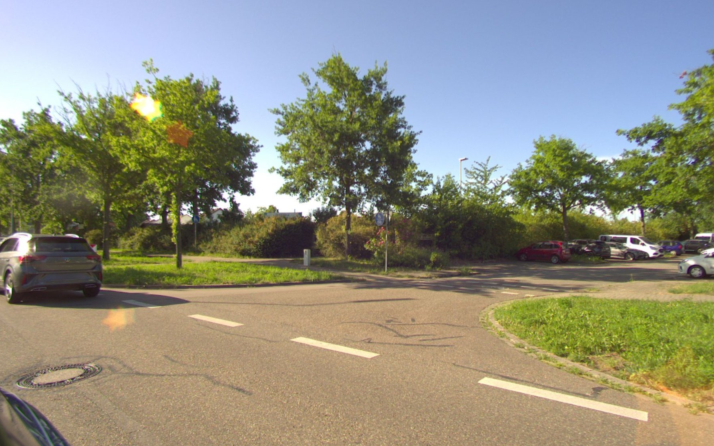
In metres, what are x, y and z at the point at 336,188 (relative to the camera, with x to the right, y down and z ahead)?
(-1.06, -1.75, 20.97)

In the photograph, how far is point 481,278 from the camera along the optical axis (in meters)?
17.5

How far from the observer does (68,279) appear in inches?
328

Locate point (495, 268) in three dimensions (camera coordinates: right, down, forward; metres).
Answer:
(8.24, 2.62, 23.65)

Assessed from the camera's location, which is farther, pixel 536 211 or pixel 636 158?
pixel 636 158

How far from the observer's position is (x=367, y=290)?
42.0ft

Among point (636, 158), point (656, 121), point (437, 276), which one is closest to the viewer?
point (656, 121)

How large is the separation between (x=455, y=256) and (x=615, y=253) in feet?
52.0

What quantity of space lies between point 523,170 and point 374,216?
15.9 m

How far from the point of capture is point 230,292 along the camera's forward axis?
11610mm

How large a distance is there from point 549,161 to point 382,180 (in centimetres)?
1493

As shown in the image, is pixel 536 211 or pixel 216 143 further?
pixel 536 211

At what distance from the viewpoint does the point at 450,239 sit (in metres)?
27.7

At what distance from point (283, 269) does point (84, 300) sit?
355 inches

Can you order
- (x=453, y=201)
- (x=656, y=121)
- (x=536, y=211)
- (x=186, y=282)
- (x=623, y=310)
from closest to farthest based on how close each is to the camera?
(x=623, y=310) < (x=186, y=282) < (x=656, y=121) < (x=453, y=201) < (x=536, y=211)

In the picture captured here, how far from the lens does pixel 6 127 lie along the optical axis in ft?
113

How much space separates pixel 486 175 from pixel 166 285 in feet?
78.8

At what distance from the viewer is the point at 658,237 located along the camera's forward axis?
4775cm

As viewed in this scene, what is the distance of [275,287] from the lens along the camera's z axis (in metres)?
13.4

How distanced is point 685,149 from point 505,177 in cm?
1718

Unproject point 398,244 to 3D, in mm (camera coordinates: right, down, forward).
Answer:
(2302, 1162, 22135)

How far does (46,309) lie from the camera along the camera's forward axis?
8278 millimetres

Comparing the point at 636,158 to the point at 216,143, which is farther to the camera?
the point at 636,158
